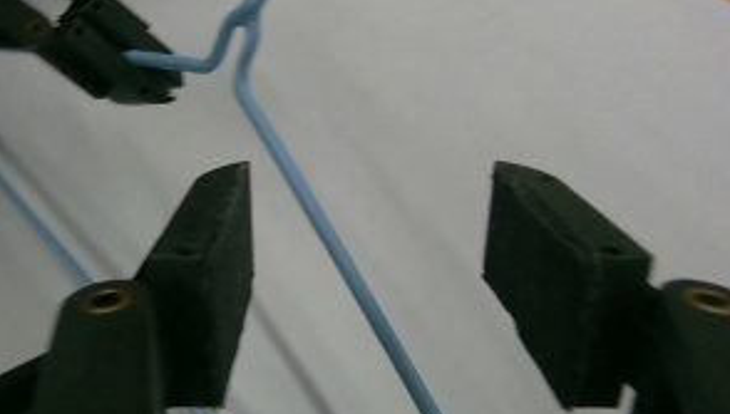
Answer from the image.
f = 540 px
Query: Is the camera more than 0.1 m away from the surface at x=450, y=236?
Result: yes
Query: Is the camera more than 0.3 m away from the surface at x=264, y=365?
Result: no
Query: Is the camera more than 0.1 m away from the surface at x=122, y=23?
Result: yes
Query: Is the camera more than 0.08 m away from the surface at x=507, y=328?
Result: yes
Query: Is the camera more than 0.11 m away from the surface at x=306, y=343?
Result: yes
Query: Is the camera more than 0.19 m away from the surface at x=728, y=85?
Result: yes
